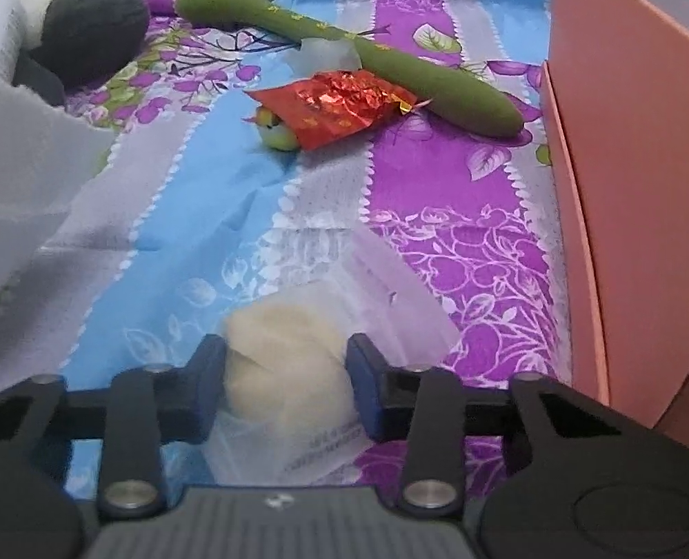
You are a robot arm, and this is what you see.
Which one is less deep in the scene, the spot at column 166, row 165 or the cream powder puff near column 285, row 357? Tell me briefly.
It looks like the cream powder puff near column 285, row 357 is nearer.
Of the pink box near column 688, row 183 and the spot at column 528, row 349, is the latter farther from the camera?
Yes
What's the distance from my viewpoint to the spot at column 37, row 423? No need to be exact. Tell me briefly.
Estimated at 74mm.
Could you tell me how far apart the cream powder puff near column 285, row 357 and the pink box near column 688, row 183 really are? No need to be exact. Tell me briefly.
Close to 115mm.
Please report the distance between the lens and the spot at column 109, row 325. No need to be exact. Tell me briefly.
Around 193mm.
